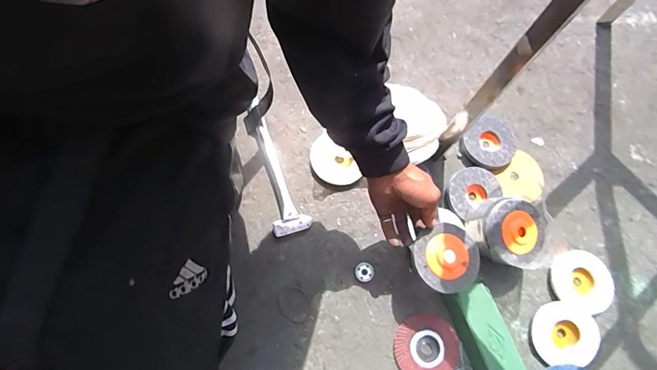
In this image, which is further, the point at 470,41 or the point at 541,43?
the point at 470,41

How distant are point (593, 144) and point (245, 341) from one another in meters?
0.689

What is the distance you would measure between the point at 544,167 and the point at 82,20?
699 mm

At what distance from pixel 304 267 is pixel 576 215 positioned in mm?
470

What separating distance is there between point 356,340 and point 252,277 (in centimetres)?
18.6

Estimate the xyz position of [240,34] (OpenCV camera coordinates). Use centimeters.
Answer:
(-8.0, -13.6, 34.2)

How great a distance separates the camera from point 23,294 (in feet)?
1.033

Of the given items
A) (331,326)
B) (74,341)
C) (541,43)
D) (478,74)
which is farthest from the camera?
(478,74)

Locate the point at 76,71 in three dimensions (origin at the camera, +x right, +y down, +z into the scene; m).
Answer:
(-0.217, -0.098, 0.327)

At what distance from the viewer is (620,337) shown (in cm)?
58.5

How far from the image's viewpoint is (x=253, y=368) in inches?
21.99

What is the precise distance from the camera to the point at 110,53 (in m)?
0.334

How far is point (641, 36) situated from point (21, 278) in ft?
3.510

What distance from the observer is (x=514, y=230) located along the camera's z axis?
55.5cm

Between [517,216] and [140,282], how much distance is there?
1.647 ft

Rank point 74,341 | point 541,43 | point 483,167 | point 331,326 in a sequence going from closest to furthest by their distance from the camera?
point 74,341 < point 541,43 < point 331,326 < point 483,167

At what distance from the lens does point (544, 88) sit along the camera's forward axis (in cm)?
73.3

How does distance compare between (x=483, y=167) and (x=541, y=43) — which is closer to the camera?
(x=541, y=43)

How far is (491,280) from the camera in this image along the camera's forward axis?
1.964 feet

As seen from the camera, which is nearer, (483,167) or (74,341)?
(74,341)

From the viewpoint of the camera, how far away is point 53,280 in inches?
12.62

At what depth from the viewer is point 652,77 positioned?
0.747m

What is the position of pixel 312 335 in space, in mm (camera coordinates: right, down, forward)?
(-24, 226, 572)
